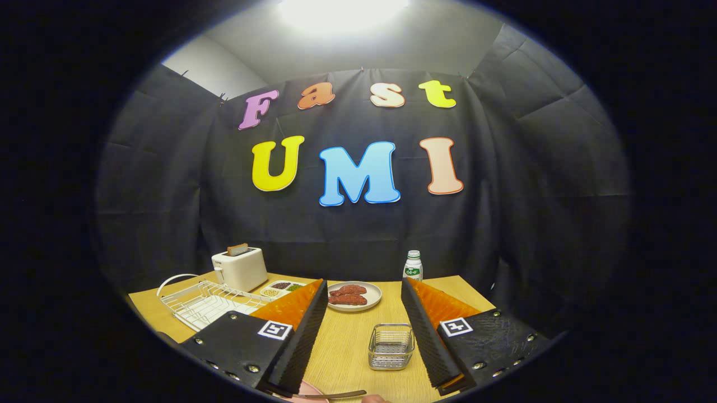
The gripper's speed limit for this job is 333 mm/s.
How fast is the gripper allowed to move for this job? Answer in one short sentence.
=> The gripper may move at up to 333 mm/s.
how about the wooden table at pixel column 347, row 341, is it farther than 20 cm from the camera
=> yep
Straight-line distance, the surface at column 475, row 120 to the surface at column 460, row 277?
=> ~84.3 cm
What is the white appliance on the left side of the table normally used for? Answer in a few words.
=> Toasting slices of bread
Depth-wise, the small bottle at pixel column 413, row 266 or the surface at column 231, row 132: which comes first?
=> the small bottle at pixel column 413, row 266
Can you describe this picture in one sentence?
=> A two-jawed gripper reaches over a light wooden table with a toaster, a dish rack, a plate of food, a wire basket and a bottle, in front of a black curtain with colourful letters.
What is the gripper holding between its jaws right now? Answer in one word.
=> Nothing
